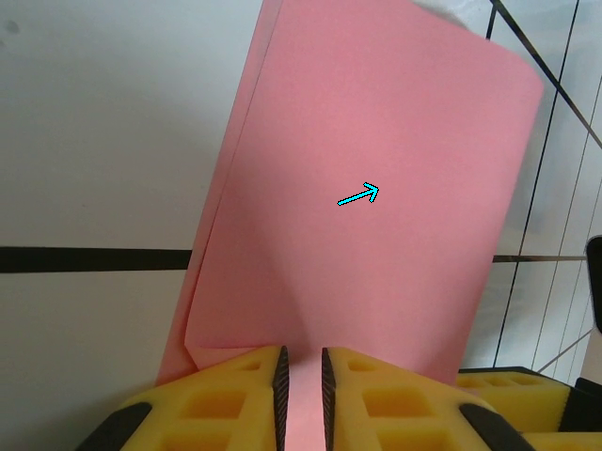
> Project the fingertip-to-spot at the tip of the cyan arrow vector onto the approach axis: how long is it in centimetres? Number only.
3
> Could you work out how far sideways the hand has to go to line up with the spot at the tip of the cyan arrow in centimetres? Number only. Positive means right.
+2
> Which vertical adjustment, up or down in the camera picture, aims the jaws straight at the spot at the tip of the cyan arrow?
up
